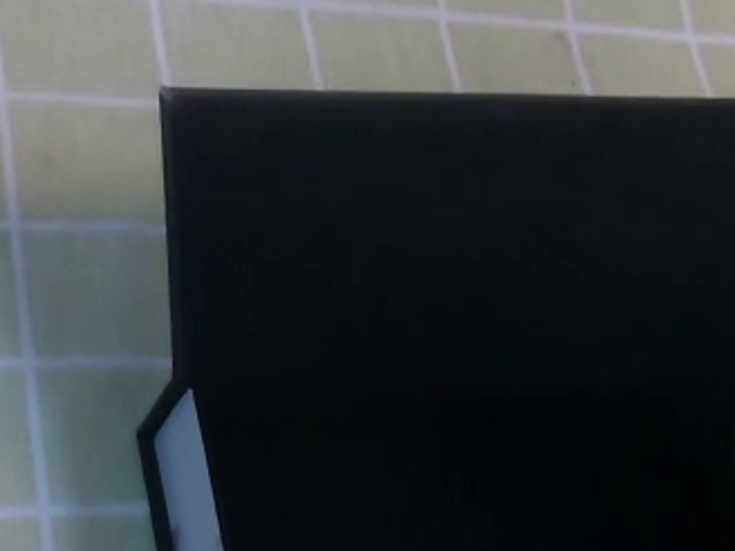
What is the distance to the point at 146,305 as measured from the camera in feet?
1.176

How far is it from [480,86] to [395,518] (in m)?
0.179

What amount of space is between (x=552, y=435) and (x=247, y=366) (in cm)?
7.9

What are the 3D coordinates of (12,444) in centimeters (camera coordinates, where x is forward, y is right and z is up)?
(32.5, -8.7, -4.1)

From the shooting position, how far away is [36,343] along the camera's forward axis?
0.341 metres

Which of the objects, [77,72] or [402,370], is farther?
[77,72]

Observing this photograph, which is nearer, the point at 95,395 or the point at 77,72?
the point at 95,395

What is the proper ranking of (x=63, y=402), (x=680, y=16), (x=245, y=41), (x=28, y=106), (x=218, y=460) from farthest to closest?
(x=680, y=16) > (x=245, y=41) > (x=28, y=106) > (x=63, y=402) > (x=218, y=460)

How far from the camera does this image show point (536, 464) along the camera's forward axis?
33.0 cm

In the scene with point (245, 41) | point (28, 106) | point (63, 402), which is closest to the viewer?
point (63, 402)

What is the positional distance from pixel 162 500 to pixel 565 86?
0.683 ft

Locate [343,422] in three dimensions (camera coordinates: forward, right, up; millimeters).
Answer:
(315, -5, -34)

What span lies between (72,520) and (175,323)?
0.190ft

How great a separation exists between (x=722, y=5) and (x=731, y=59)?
0.077 ft

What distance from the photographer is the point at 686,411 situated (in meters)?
0.354

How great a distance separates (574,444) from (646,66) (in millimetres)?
182

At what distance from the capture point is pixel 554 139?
0.345 meters

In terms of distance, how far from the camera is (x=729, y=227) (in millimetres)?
362

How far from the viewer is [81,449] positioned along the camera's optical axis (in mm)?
332

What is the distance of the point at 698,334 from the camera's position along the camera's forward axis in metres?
0.357

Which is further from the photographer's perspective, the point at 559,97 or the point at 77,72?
the point at 77,72

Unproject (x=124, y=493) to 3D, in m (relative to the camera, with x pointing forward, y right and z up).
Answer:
(0.330, -0.060, -0.054)

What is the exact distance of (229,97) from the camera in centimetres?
31.6
